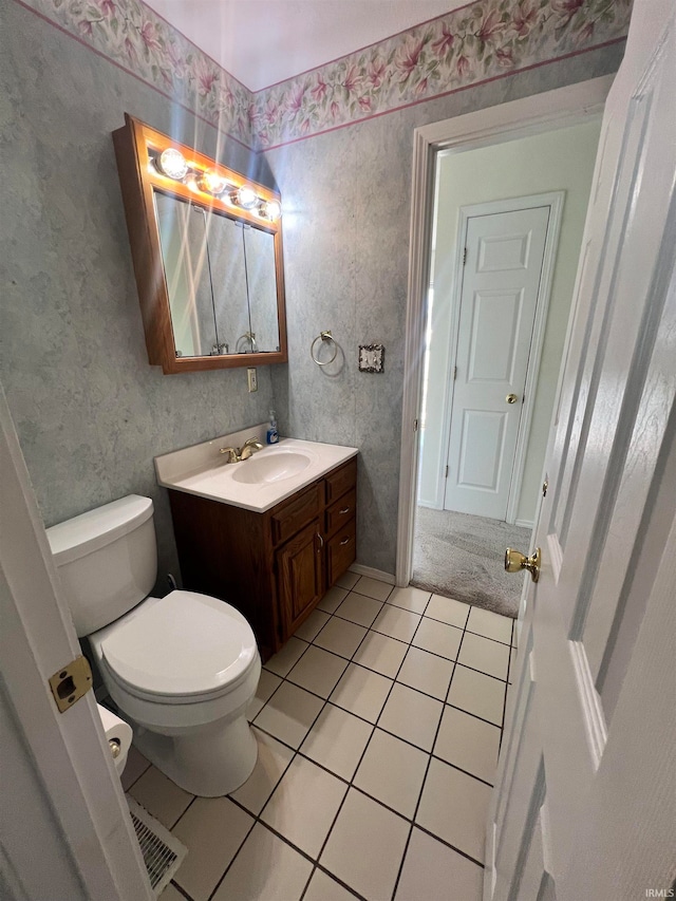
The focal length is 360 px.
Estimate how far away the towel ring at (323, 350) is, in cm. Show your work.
Opposite edges: (324, 330), (324, 367)
Actual size ≈ 18.8 cm
Size in pixels = 367 - 330 = 37 px
Distance from the camera = focal length · actual size / size in pixels = 360 · 18.8 / 37 = 182.9 cm
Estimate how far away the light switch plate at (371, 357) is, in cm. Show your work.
Opposite edges: (371, 344), (371, 374)
Actual size ≈ 14.7 cm
Size in pixels = 374 - 344 = 30 px
Distance from the camera = focal length · actual size / size in pixels = 360 · 14.7 / 30 = 176.4 cm
